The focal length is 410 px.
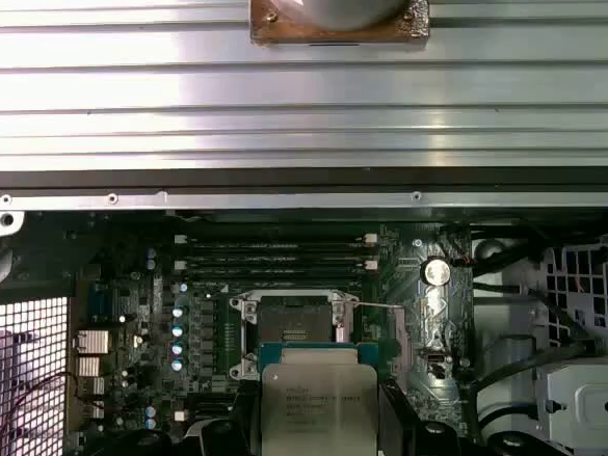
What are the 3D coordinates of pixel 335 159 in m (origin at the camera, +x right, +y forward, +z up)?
(0.027, 0.353, 0.058)

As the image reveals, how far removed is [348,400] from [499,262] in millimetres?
244

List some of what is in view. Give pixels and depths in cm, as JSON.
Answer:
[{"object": "cpu", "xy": [317, 411], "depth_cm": 15.0}]

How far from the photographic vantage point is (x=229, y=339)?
1.062 ft

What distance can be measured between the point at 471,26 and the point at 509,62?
0.155ft

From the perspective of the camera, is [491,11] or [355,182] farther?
[491,11]

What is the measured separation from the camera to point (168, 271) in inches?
12.90

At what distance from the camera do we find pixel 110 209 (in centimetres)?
18.4

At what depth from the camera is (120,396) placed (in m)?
0.315

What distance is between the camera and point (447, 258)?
1.087 ft

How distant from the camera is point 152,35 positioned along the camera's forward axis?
0.362 m

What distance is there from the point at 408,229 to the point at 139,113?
0.827ft

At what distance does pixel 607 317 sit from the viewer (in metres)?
0.268

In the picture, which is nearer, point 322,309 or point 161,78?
point 322,309

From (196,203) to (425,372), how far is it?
23.6 cm

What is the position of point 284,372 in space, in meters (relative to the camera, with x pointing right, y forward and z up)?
(-0.007, 0.151, -0.054)

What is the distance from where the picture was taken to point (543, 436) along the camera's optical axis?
9.75 inches

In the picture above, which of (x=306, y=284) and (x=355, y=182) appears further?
(x=306, y=284)
